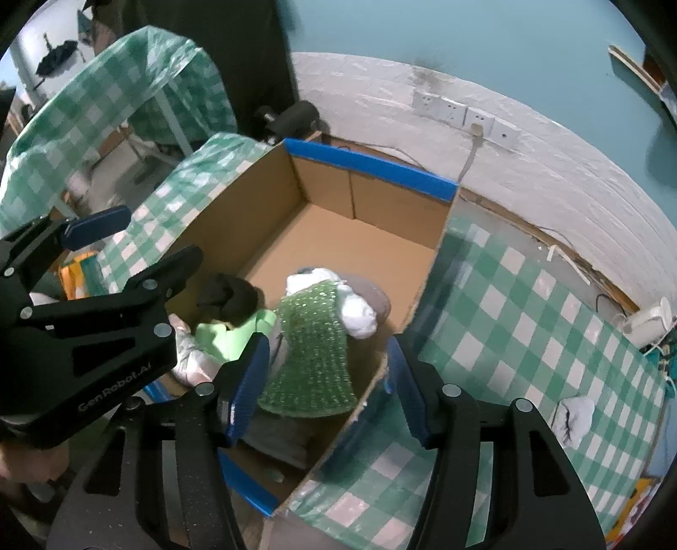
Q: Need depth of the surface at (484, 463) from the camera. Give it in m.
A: 0.193 m
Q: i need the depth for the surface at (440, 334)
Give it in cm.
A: 25.3 cm
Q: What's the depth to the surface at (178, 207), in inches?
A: 17.2 in
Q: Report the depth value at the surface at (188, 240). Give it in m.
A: 0.252 m
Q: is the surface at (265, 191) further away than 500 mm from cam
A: No
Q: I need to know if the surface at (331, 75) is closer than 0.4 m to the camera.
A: No
